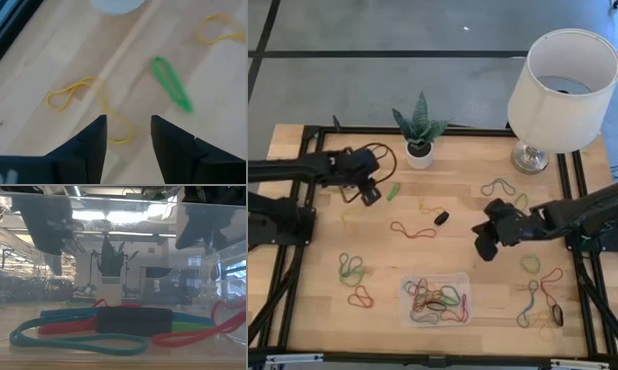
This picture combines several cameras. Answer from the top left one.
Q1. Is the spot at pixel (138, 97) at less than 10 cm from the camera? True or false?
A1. false

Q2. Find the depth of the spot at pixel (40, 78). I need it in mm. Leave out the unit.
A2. 220

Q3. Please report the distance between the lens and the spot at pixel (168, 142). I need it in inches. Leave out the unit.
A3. 3.1

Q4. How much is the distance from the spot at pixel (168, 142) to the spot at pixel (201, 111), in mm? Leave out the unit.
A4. 129

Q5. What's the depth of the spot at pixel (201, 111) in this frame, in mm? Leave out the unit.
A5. 191

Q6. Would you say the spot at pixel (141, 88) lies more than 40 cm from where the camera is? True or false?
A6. false

